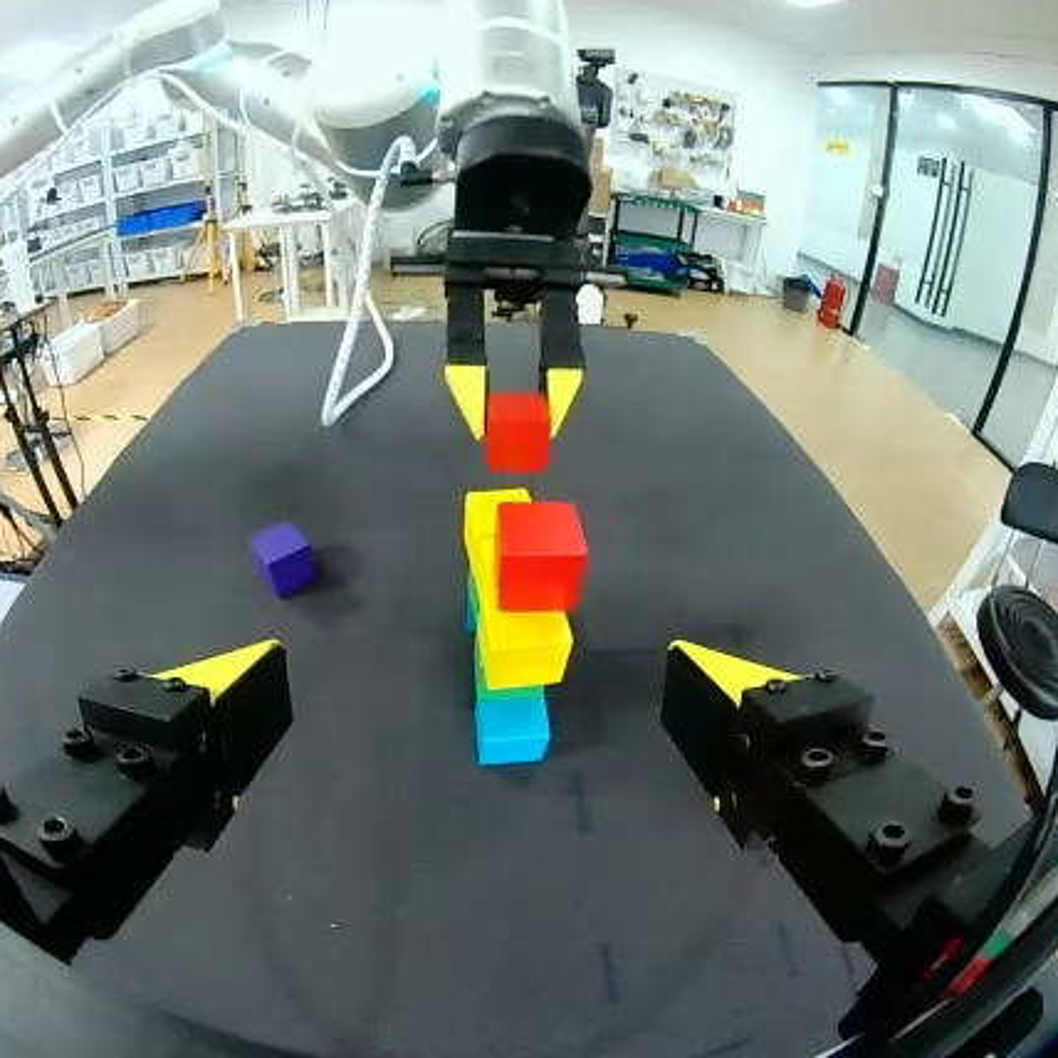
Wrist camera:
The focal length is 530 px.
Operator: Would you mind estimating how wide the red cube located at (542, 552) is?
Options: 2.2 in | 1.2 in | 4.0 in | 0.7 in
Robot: 1.2 in
